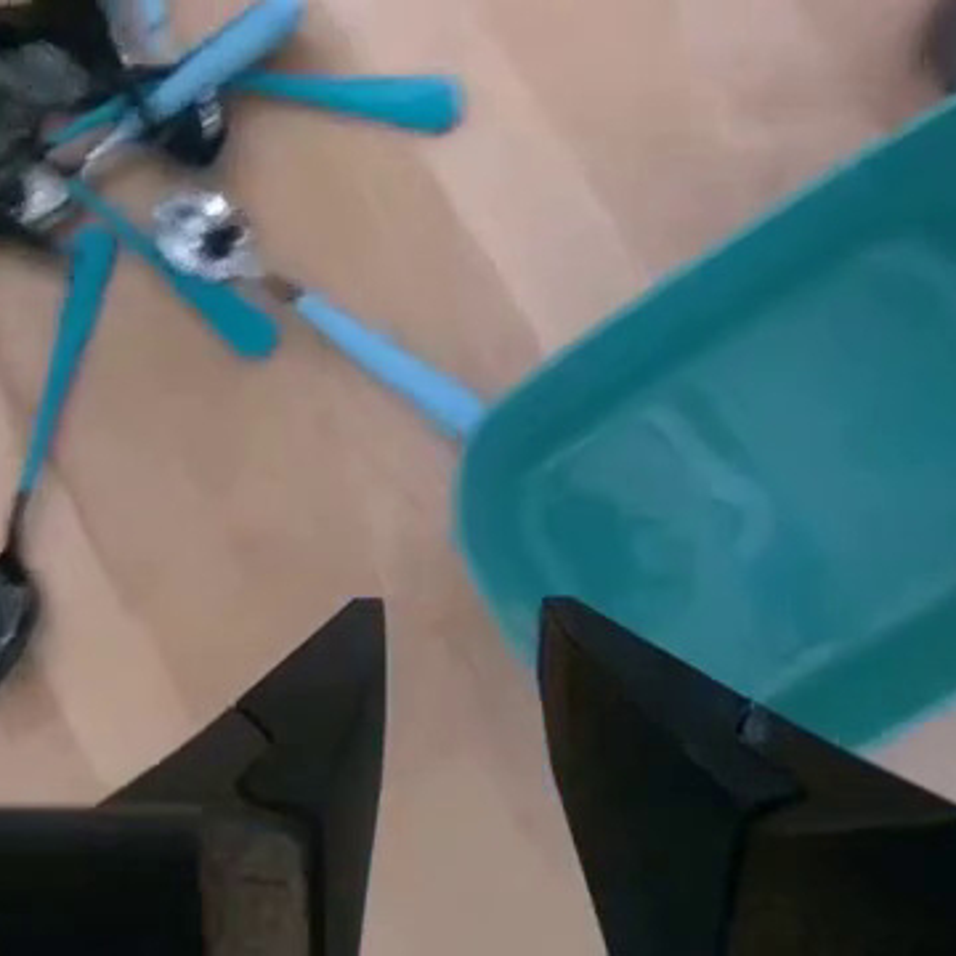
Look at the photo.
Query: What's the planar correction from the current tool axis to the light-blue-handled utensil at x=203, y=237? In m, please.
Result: 0.080 metres left, 0.028 metres up
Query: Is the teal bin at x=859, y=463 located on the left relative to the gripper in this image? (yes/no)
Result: no
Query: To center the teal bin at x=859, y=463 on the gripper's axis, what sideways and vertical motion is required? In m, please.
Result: 0.155 metres right, 0.041 metres down
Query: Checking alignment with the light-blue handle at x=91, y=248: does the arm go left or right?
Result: left
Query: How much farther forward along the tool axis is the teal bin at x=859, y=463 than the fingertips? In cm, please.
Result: roughly 18.3 centimetres
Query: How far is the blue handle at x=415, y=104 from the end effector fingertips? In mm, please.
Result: roughly 274 millimetres
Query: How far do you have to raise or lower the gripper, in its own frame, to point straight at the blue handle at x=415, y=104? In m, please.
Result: 0.076 metres up
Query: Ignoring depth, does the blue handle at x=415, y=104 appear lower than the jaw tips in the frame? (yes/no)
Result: no
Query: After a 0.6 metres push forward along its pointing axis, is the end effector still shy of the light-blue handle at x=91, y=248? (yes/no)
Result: no
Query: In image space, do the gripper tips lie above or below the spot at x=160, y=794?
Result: above
